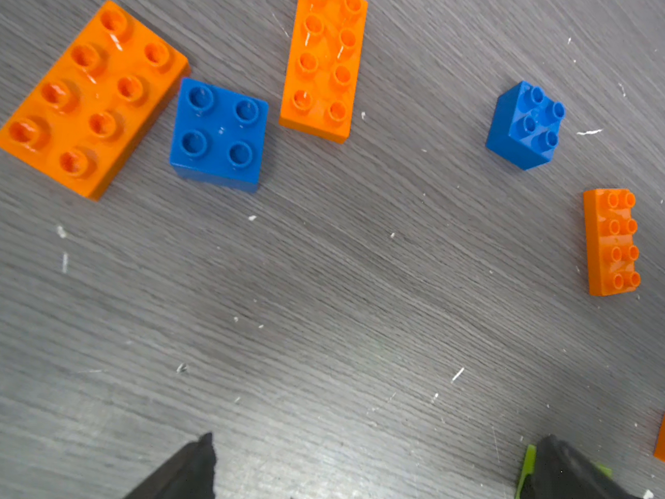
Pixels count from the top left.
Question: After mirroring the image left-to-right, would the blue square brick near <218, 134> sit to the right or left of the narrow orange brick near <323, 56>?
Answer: Right.

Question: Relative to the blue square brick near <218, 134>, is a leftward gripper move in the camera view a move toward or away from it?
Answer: Toward.

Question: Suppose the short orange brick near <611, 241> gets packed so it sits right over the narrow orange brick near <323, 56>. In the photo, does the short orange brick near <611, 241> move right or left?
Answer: Left.

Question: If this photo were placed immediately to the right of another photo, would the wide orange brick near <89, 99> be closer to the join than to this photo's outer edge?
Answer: Yes.

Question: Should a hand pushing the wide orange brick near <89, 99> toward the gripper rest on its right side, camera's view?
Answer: No.

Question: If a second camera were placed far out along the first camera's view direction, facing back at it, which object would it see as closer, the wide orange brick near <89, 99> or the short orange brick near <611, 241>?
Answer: The short orange brick.

